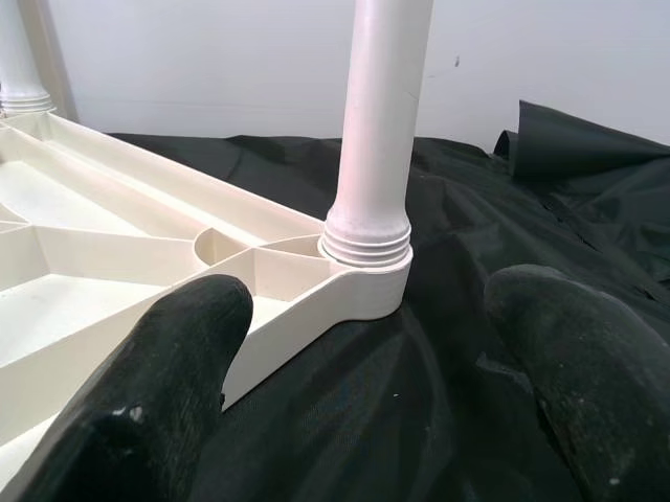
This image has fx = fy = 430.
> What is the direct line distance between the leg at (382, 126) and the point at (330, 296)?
3.1 in.
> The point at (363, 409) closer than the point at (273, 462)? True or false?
False.
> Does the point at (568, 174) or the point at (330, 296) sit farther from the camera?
The point at (568, 174).
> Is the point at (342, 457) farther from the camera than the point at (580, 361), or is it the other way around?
The point at (342, 457).
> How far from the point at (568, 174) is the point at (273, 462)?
13.8 in.
